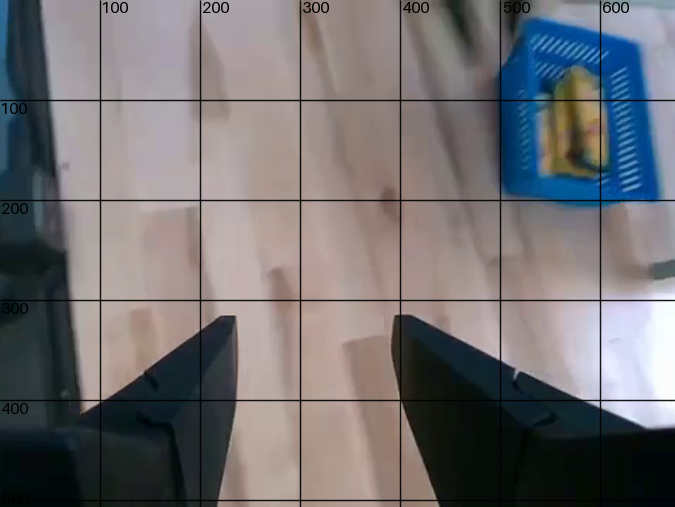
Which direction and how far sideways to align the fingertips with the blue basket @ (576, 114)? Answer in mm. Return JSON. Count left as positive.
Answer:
{"left_mm": -250}
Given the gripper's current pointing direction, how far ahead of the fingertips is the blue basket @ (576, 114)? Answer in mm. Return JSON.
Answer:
{"answer_mm": 323}
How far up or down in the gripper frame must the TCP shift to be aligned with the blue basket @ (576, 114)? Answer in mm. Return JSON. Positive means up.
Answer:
{"up_mm": 29}
